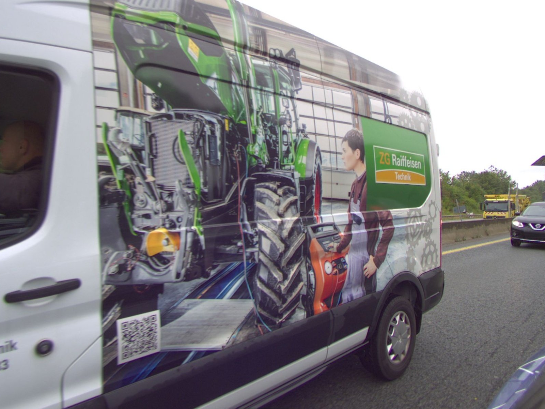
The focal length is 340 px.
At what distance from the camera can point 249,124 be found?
185 centimetres

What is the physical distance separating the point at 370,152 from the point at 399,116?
2.24 ft

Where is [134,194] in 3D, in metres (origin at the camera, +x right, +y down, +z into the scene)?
(-0.59, -0.04, 1.41)

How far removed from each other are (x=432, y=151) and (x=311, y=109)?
2002 millimetres

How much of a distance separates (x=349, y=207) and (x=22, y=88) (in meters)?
2.09

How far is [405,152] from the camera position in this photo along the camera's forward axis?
3097 mm

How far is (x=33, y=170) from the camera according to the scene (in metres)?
1.27

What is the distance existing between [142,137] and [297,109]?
1.15 meters

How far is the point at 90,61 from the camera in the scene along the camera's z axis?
1266 mm

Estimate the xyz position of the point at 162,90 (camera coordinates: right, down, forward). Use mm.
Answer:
(-550, -552, 1667)

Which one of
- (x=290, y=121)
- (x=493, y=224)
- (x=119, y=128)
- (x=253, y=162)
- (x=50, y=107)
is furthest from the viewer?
(x=493, y=224)

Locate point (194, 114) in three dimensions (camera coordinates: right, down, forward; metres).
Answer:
(-0.36, -0.40, 1.52)

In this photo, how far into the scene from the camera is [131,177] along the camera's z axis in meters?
1.32

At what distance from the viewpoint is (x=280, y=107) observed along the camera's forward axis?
75.5 inches

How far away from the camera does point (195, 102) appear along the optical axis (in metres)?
1.68

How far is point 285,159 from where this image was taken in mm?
1977

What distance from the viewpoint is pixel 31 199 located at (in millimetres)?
1225

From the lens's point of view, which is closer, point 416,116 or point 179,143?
point 179,143

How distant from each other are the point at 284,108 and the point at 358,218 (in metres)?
1.00

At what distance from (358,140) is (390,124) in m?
0.52

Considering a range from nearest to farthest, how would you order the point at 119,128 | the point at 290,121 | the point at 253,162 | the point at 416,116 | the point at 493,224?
the point at 119,128 < the point at 253,162 < the point at 290,121 < the point at 416,116 < the point at 493,224

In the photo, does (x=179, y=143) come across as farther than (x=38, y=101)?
Yes
